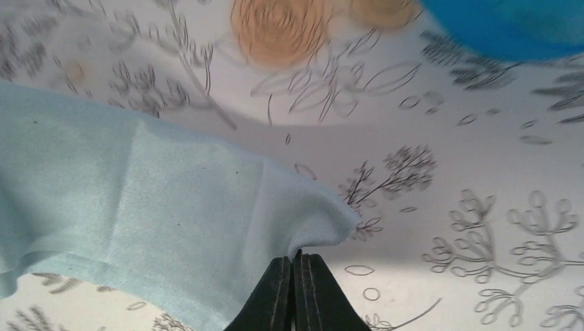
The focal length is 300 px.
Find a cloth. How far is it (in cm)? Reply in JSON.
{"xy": [138, 207], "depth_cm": 10.9}
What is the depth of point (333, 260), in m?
0.12
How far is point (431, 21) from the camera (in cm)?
10.5
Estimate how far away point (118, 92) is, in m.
0.13
